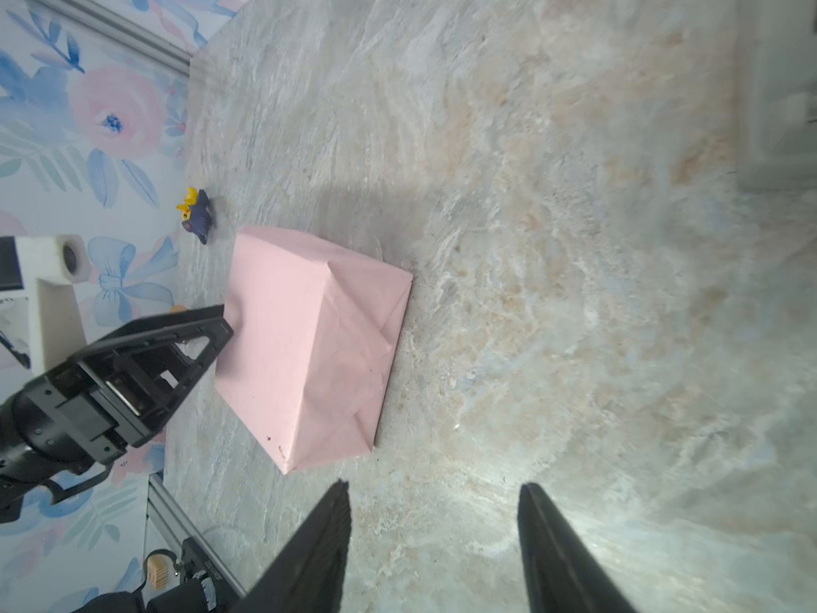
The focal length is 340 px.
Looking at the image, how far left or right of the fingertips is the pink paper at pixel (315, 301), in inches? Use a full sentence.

Measured sideways from the fingers, the position of the pink paper at pixel (315, 301) is 3.2 in to the left.

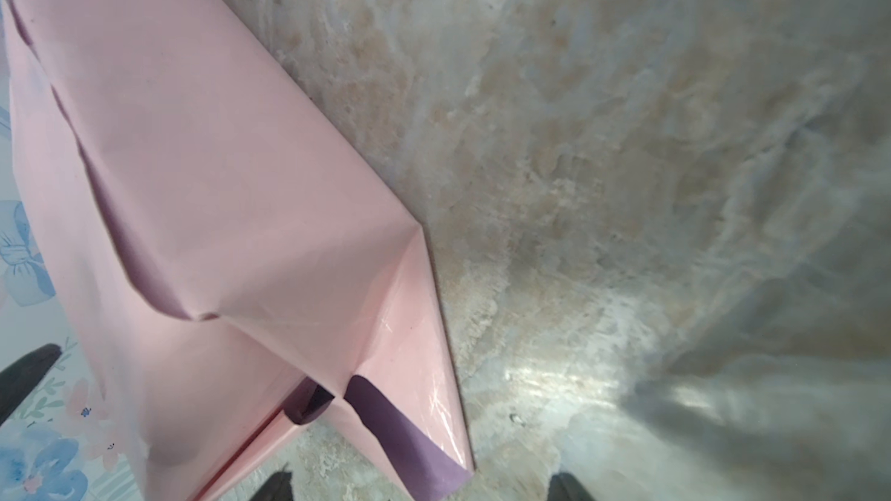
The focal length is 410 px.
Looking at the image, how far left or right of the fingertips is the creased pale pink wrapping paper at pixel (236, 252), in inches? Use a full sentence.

Measured sideways from the fingers, the position of the creased pale pink wrapping paper at pixel (236, 252) is 2.0 in to the left.

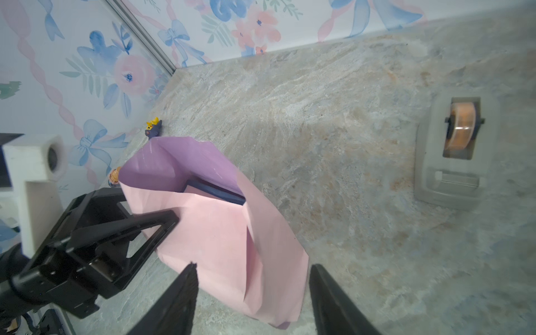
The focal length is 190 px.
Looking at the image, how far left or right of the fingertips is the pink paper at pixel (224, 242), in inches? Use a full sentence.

Measured sideways from the fingers, the position of the pink paper at pixel (224, 242) is 1.2 in to the left.

